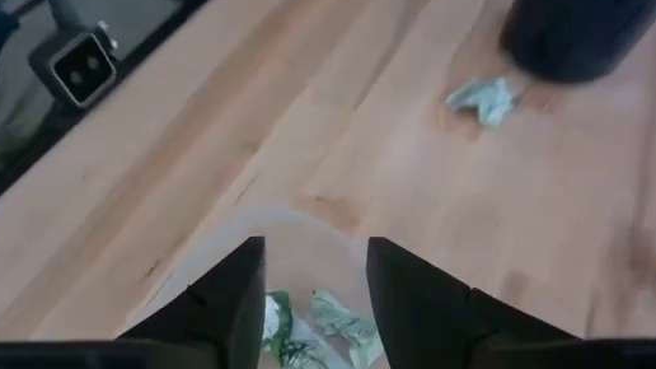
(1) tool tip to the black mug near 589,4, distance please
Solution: 26.9 centimetres.
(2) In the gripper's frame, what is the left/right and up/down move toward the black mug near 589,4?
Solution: Right: 17.9 centimetres / up: 7.3 centimetres.
